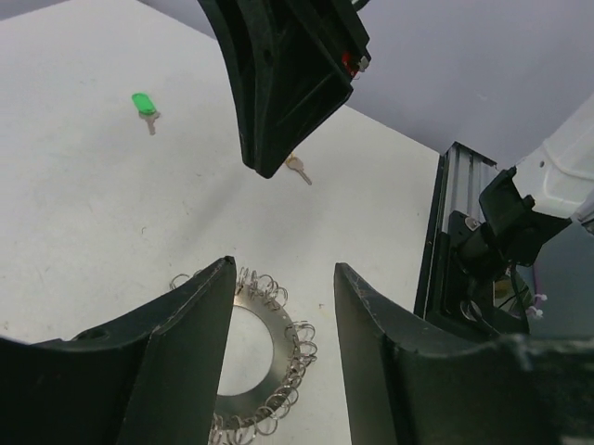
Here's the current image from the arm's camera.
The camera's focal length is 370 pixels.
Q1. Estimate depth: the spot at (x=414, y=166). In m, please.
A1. 0.627 m

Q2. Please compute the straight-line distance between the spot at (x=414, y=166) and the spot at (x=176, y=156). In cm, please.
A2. 39.1 cm

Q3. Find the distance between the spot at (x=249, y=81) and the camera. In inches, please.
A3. 8.5 in

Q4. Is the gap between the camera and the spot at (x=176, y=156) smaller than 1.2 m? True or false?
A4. true

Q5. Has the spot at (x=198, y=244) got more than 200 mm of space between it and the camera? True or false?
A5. true

